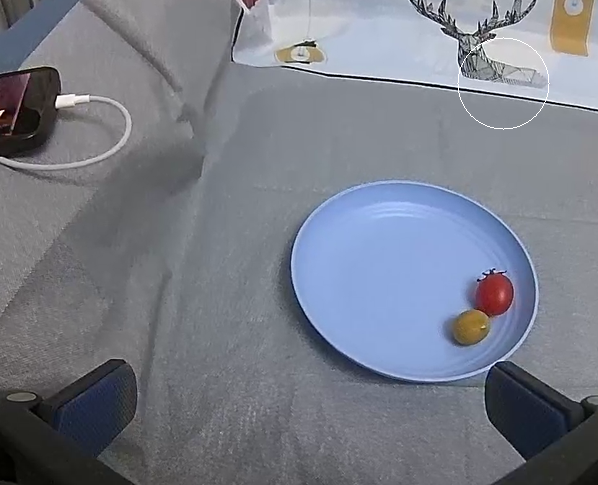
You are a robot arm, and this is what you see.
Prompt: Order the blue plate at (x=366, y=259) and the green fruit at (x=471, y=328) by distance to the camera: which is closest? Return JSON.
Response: {"value": "green fruit"}

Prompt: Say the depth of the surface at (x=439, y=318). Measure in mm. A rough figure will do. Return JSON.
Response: {"value_mm": 399}

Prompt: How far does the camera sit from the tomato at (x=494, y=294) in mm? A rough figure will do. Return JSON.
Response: {"value_mm": 392}

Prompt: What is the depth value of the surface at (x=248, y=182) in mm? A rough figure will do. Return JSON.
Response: {"value_mm": 506}

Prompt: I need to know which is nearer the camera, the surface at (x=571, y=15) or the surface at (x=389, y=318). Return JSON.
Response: {"value": "surface at (x=389, y=318)"}

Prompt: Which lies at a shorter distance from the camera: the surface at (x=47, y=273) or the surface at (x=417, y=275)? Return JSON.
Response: {"value": "surface at (x=47, y=273)"}

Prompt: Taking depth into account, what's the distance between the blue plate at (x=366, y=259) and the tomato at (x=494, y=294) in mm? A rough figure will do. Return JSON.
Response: {"value_mm": 106}

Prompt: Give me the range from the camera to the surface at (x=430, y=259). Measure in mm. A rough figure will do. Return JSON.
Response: {"value_mm": 436}

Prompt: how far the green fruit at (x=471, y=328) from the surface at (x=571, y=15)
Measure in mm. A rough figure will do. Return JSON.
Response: {"value_mm": 543}

